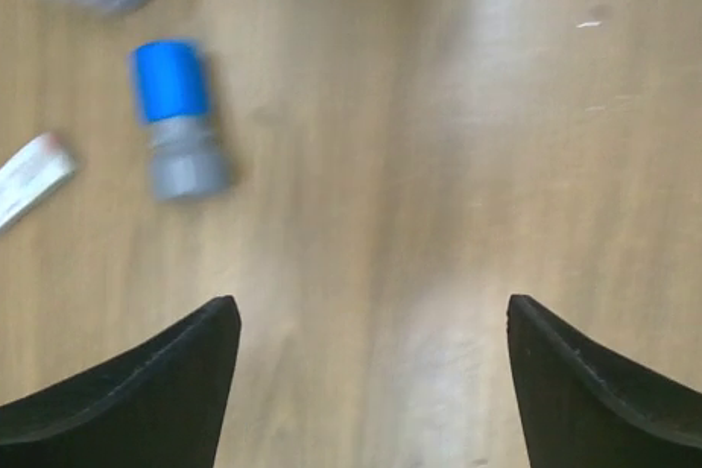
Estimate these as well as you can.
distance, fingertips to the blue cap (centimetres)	15.3
